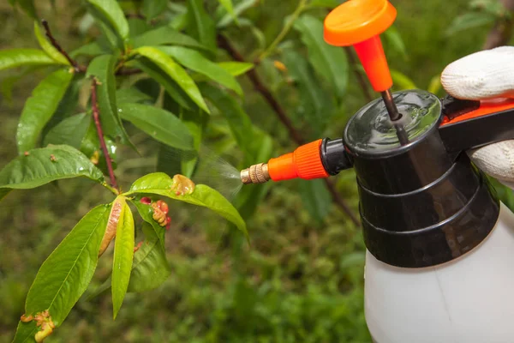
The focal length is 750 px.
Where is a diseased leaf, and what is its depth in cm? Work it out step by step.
Pixel: (193, 198)
Edge pixels: (138, 179), (245, 224)
Span in the image = sqrt((245 - 138)**2 + (224 - 179)**2) = 116 px
True span ~ 8.2 cm
Distance from the camera = focal length * true span / span in the image = 750 * 8.2 / 116 = 53.0 cm
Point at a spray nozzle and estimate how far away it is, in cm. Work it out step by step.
Pixel: (301, 163)
Edge pixels: (241, 177), (345, 153)
Span in the image = sqrt((345 - 241)**2 + (177 - 153)**2) = 107 px
True span ~ 7.2 cm
Distance from the camera = focal length * true span / span in the image = 750 * 7.2 / 107 = 50.5 cm
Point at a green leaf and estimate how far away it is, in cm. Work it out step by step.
Pixel: (122, 257)
Edge pixels: (115, 318), (124, 198)
Span in the image = sqrt((124 - 115)**2 + (318 - 198)**2) = 120 px
True span ~ 8.1 cm
Distance from the camera = focal length * true span / span in the image = 750 * 8.1 / 120 = 50.6 cm
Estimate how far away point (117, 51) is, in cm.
62.7
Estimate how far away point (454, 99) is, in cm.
47.9
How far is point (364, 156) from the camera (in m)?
0.460
